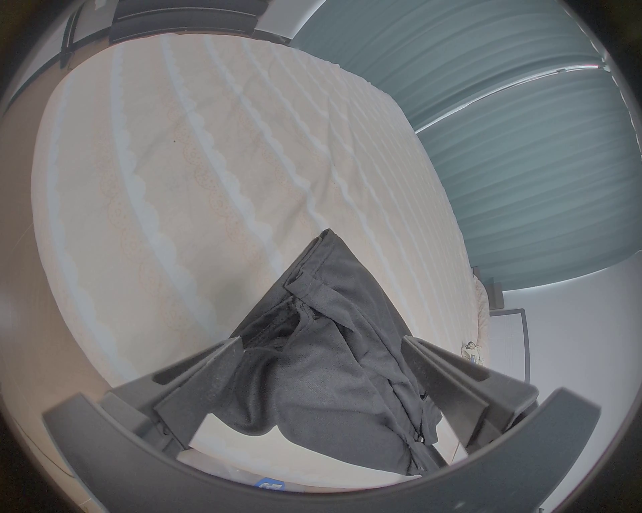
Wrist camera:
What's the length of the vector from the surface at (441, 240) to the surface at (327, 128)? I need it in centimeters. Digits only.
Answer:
57.0
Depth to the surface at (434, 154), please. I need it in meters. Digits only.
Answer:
1.120
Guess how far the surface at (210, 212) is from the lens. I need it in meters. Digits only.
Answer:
0.129
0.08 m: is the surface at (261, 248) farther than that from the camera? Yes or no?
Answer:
Yes.
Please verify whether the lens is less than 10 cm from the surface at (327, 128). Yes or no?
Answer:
No.
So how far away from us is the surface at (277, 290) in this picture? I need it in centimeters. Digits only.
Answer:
15.2
